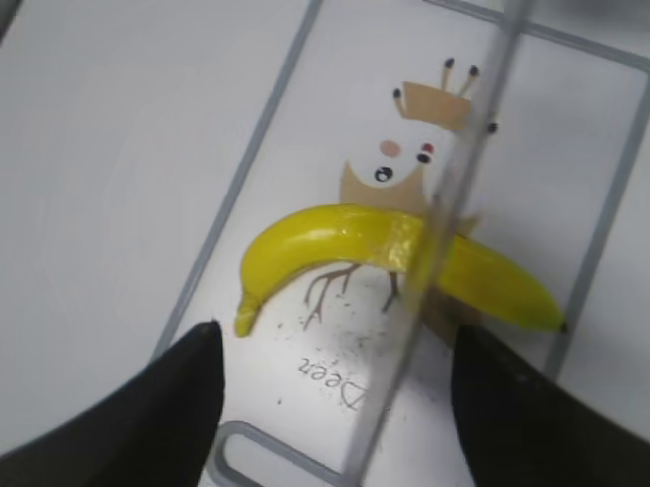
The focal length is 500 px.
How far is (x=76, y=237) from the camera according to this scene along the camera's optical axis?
0.336 m

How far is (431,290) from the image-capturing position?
0.919 ft

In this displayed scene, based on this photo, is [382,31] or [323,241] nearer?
[323,241]

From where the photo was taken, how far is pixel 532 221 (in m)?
0.298

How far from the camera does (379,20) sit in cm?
32.7

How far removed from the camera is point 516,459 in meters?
0.084

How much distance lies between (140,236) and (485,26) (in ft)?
0.853

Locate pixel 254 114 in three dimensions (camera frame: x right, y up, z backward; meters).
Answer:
(-0.049, 0.076, -0.329)

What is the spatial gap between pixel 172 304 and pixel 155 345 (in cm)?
2.7

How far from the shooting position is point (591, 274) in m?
0.291

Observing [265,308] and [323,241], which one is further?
[265,308]

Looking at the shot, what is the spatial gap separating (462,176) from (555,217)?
0.192ft

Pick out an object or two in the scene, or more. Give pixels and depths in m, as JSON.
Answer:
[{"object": "blade", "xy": [447, 203], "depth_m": 0.306}]

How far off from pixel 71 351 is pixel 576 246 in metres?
0.321

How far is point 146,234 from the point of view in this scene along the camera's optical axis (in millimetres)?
329

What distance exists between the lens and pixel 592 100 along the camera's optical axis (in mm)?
303

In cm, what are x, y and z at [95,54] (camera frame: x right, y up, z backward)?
(-16.2, 12.2, -35.1)
